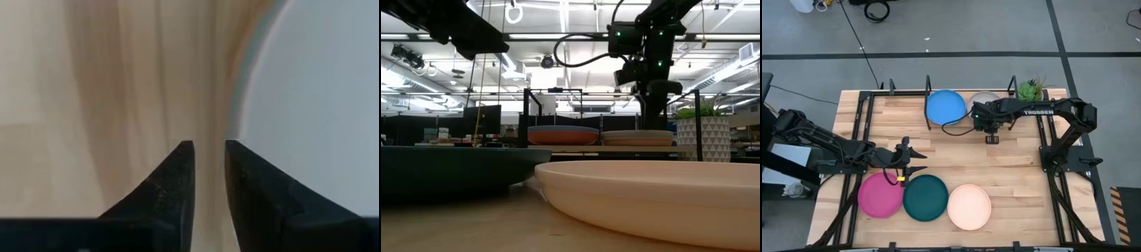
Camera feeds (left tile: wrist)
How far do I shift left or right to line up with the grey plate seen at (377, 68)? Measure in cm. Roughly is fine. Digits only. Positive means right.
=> 11
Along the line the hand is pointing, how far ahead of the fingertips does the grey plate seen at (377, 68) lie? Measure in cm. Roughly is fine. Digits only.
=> 10
